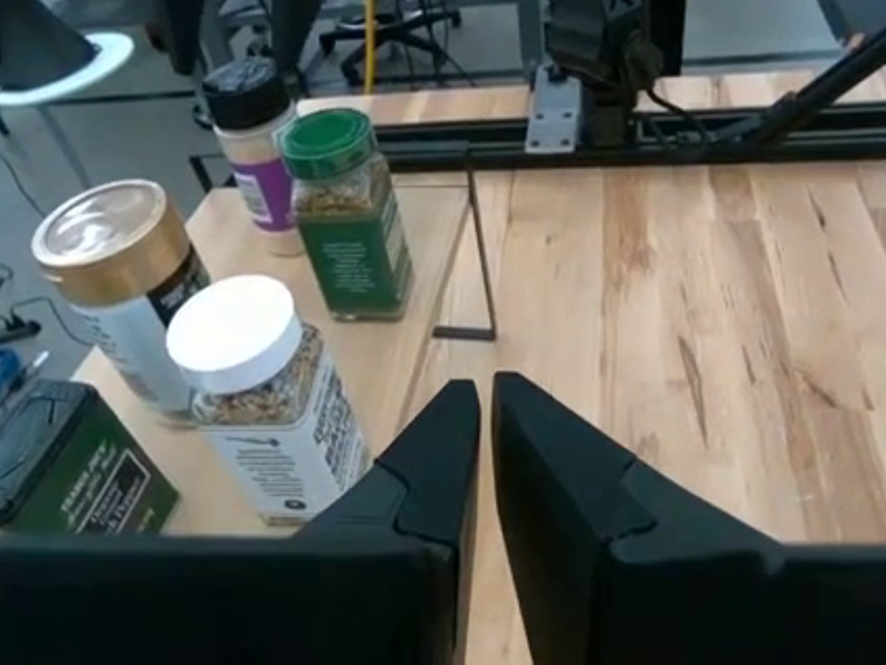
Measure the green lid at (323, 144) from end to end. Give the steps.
True size ≈ 4.2 cm
Edge pixels: (283, 158), (372, 128)
Size in the image = √((372 − 283)² + (158 − 128)²) = 94 px
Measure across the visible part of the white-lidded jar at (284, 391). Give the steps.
True size ≈ 5.3 cm
Edge pixels: (200, 426), (335, 370)
Size in the image = √((335 − 200)² + (426 − 370)²) = 146 px
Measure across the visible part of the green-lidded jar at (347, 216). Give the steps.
True size ≈ 11.0 cm
Edge pixels: (323, 111), (371, 318)
Size in the image = √((371 − 323)² + (318 − 111)²) = 212 px
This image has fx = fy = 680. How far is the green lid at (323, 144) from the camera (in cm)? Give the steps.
Depth = focal length × true size ÷ size in the image = 680 × 4.2 ÷ 94 = 30.4 cm
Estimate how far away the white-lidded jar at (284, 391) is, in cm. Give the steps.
Depth = focal length × true size ÷ size in the image = 680 × 5.3 ÷ 146 = 24.7 cm
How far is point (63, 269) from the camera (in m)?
0.267
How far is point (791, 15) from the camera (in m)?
2.565
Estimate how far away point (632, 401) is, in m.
0.480
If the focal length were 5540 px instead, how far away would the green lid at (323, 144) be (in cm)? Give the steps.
Depth = focal length × true size ÷ size in the image = 5540 × 4.2 ÷ 94 = 247.5 cm
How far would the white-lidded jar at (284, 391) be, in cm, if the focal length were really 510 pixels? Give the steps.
Depth = focal length × true size ÷ size in the image = 510 × 5.3 ÷ 146 = 18.5 cm
